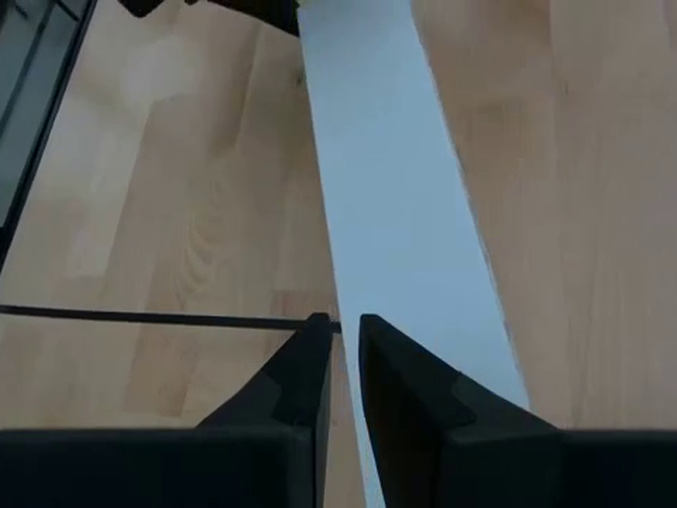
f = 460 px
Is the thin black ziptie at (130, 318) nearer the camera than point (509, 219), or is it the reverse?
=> point (509, 219)
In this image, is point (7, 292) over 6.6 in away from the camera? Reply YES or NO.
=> YES
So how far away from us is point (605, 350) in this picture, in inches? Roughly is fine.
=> 7 in
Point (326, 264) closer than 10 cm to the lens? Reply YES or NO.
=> NO
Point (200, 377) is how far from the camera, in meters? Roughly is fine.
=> 0.25 m
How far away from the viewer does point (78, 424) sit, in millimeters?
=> 274 mm
